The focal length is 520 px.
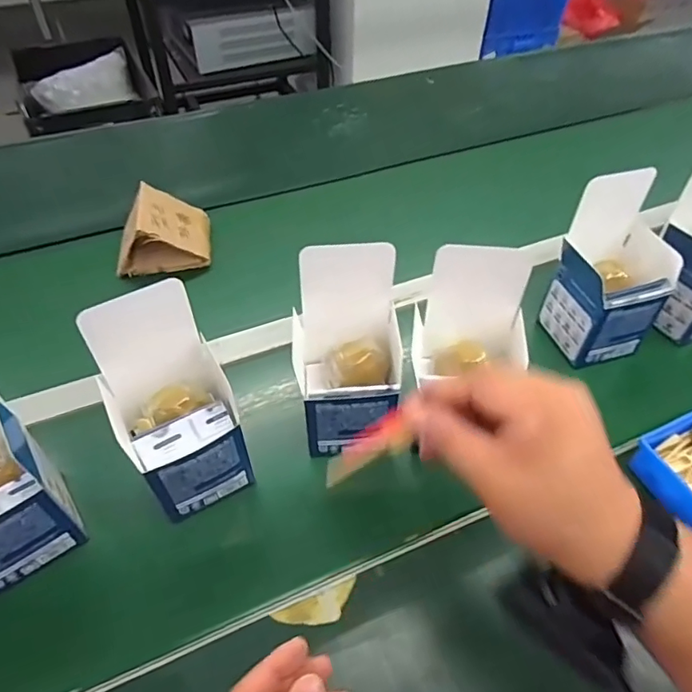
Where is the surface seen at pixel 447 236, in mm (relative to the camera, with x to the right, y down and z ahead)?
(240, -261, 1237)

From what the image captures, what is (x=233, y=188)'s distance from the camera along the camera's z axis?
1.04 metres

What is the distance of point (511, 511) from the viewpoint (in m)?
0.28

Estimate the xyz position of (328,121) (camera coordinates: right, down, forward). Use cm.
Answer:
(-3.4, -42.3, 98.1)

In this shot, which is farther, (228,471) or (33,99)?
(33,99)

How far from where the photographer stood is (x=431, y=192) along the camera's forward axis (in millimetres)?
1202

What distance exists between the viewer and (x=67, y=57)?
6.595 feet

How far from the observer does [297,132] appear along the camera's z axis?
39.29 inches

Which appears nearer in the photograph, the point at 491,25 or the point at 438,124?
the point at 438,124

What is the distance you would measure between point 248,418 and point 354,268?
19.9 cm

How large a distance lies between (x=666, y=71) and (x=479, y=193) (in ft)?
1.60

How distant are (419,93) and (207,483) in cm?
89.9

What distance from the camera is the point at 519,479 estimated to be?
10.78 inches

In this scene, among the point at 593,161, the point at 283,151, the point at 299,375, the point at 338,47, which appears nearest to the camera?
the point at 299,375

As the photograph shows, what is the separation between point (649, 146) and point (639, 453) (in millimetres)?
928

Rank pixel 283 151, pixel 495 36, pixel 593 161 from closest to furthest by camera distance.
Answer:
pixel 283 151 < pixel 593 161 < pixel 495 36

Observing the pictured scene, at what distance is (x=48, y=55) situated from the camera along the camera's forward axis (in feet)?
6.50

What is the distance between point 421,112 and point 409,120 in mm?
35

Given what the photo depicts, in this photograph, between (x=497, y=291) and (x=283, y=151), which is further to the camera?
(x=283, y=151)

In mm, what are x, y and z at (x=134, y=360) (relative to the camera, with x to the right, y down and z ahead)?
(-171, 12, 422)

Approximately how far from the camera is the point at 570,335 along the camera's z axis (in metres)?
0.56

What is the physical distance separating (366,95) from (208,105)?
1.88 meters

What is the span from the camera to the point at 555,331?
23.22 inches
